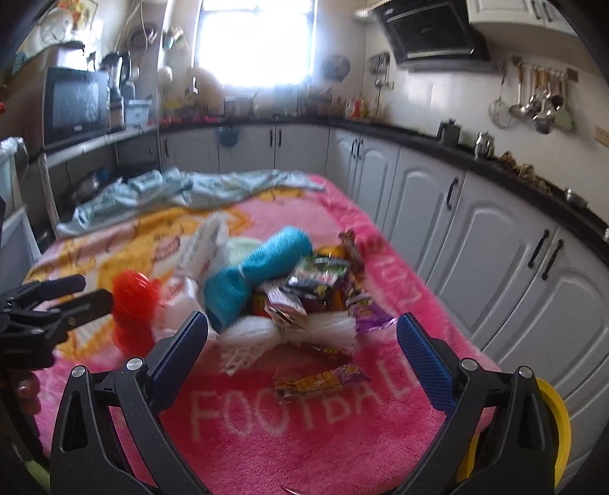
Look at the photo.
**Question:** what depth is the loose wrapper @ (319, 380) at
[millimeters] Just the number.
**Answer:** 181

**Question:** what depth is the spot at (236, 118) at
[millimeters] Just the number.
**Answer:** 1423

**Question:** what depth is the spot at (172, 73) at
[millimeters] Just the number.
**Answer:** 1364

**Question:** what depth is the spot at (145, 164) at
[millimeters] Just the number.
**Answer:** 1240

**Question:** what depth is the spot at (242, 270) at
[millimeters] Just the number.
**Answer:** 258

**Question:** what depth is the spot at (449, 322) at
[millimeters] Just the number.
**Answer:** 253

